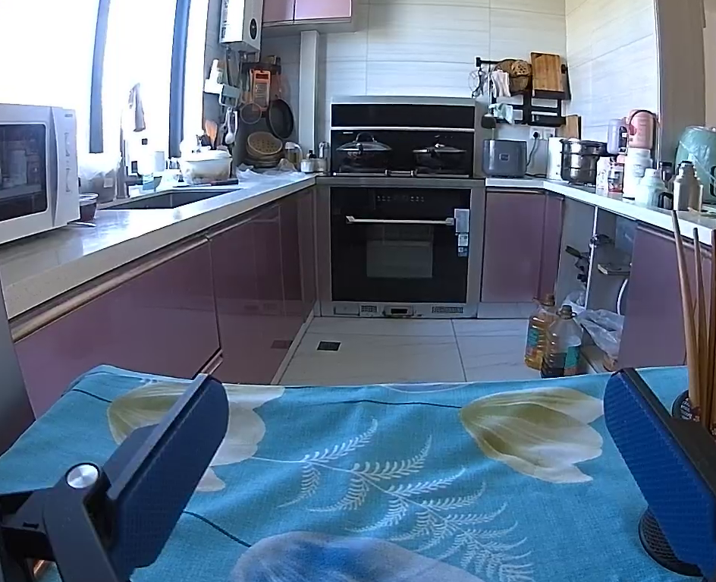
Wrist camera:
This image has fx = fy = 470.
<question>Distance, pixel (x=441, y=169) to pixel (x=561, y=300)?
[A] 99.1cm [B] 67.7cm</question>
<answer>[A]</answer>
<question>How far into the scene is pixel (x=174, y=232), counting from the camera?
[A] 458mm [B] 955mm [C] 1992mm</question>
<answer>[B]</answer>
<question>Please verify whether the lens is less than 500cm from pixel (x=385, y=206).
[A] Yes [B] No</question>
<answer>[A]</answer>
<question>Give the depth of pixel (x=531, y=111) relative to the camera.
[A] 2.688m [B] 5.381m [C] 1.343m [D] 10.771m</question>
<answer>[A]</answer>
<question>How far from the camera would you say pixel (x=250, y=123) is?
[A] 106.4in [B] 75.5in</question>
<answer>[A]</answer>
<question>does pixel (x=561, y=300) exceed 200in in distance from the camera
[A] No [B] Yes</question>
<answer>[A]</answer>
